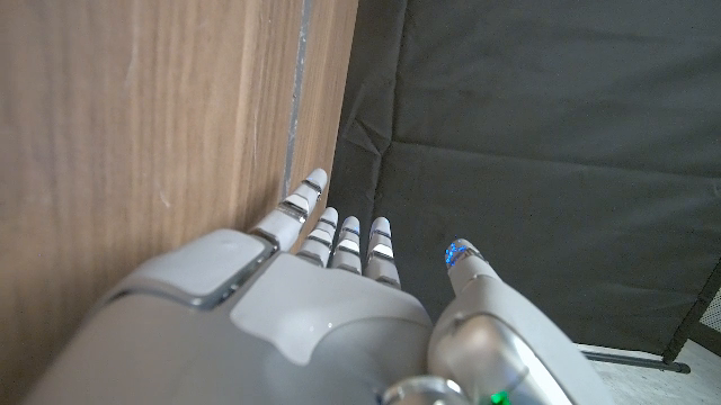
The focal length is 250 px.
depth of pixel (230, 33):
11.4 cm.
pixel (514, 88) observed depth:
45.1 cm.
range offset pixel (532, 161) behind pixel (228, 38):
37.1 cm.
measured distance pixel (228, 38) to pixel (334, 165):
37.9 cm.
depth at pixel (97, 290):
7.5 cm.
